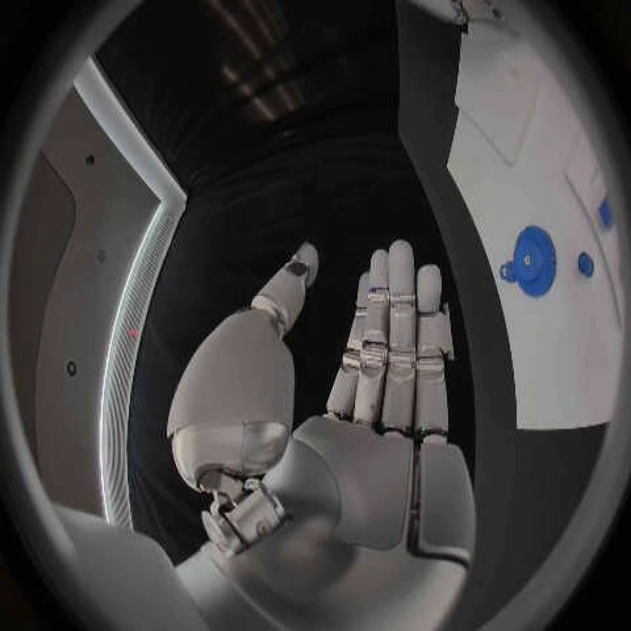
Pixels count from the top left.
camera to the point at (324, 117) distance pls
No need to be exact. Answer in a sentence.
The range from the camera to the point at (324, 117) is 90 centimeters.
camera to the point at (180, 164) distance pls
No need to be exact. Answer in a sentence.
The range from the camera to the point at (180, 164) is 122 centimeters.
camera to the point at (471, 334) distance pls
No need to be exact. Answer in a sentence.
The range from the camera to the point at (471, 334) is 25 centimeters.
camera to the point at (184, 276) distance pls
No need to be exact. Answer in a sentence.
The range from the camera to the point at (184, 276) is 105 centimeters.
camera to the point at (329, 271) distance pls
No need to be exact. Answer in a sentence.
The range from the camera to the point at (329, 271) is 71 centimeters.
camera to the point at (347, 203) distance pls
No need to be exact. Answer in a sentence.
The range from the camera to the point at (347, 203) is 77 centimeters.
